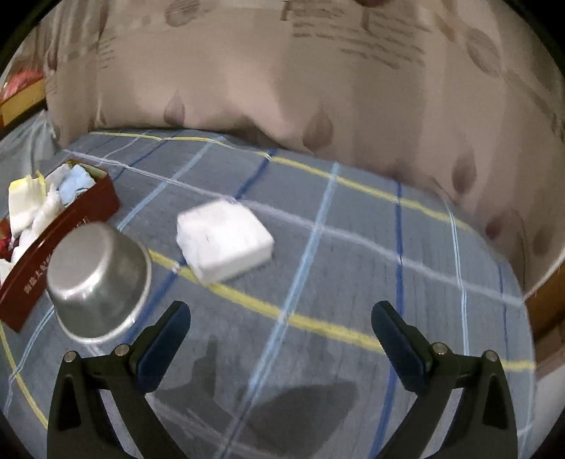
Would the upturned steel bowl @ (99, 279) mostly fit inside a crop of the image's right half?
no

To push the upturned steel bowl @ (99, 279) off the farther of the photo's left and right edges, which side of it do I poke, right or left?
left

